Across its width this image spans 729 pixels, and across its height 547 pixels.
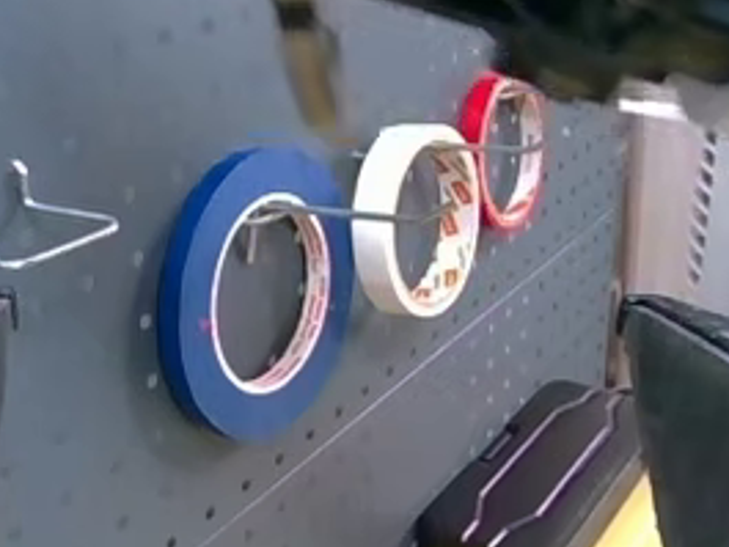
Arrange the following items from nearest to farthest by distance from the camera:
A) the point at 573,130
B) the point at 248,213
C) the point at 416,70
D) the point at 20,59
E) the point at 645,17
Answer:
the point at 645,17 → the point at 20,59 → the point at 248,213 → the point at 416,70 → the point at 573,130

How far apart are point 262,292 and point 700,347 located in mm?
338

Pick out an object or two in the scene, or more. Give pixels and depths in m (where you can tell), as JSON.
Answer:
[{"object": "blue roll", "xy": [257, 295], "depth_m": 0.435}, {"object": "red roll", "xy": [499, 149], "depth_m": 0.610}, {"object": "black case", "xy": [540, 493], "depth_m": 0.629}, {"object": "whitish tape roll", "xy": [405, 215]}]

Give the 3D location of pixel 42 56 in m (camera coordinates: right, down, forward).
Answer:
(-0.099, -0.067, 0.325)

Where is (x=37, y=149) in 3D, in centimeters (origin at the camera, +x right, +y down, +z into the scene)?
(-10.2, -3.9, 33.0)

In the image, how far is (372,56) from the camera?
489 mm

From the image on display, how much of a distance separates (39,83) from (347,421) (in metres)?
0.247

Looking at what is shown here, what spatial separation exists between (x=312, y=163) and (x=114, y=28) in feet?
0.384

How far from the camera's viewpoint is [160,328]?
1.273ft

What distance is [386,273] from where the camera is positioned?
0.467 meters

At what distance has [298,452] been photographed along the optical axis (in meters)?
0.482

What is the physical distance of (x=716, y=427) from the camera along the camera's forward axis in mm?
106

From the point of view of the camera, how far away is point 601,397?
72.7 centimetres

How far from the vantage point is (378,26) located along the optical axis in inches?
19.17

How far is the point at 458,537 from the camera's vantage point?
591mm

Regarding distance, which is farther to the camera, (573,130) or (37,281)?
(573,130)

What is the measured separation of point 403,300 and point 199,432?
0.110 metres

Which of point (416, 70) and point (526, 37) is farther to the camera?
point (416, 70)
